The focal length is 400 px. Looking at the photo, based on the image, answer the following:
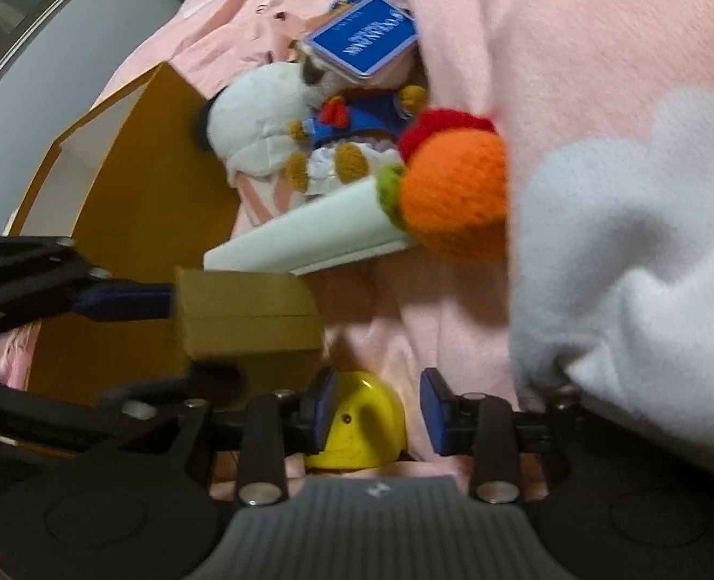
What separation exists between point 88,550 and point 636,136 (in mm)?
116

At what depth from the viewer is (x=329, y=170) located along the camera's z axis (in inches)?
7.14

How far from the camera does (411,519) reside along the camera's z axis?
0.05 metres

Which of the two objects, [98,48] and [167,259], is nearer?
[167,259]

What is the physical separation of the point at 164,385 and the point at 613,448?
14.2 centimetres

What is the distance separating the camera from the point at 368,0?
17.3 cm

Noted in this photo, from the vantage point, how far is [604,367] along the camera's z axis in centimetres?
7.4

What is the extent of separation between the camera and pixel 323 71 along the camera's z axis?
0.18 meters

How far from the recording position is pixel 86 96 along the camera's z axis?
1276 mm

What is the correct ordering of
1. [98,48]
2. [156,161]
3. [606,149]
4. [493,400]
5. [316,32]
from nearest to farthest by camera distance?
[606,149] → [493,400] → [316,32] → [156,161] → [98,48]

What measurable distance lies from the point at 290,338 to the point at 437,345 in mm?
61

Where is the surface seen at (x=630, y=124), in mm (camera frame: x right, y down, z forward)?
(53, -32, 61)

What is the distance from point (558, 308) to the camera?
8.1 centimetres

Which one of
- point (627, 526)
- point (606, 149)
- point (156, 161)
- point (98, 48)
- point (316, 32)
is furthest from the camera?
point (98, 48)

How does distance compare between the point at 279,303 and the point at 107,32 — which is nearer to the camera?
the point at 279,303

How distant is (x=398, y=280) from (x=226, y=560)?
15.5 centimetres

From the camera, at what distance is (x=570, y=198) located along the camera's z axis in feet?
0.24

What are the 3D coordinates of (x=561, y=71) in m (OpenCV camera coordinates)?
(0.047, -0.051, 0.076)

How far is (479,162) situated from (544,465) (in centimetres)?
8.3

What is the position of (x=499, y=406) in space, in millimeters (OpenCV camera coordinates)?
(33, 28, 88)

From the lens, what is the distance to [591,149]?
0.07m

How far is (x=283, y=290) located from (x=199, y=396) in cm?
5.9

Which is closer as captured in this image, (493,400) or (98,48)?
(493,400)
